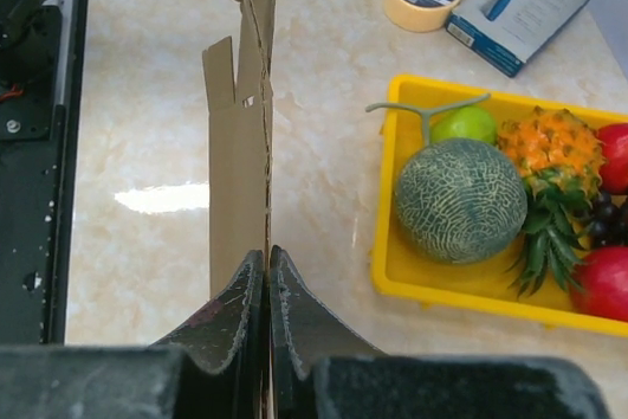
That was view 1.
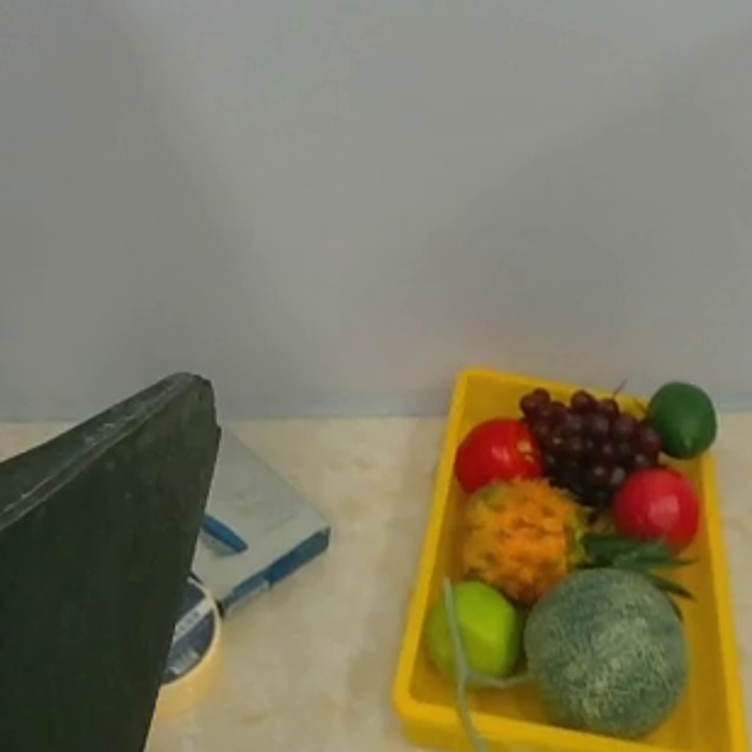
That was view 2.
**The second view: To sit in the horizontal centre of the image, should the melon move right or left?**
left

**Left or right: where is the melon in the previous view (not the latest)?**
right

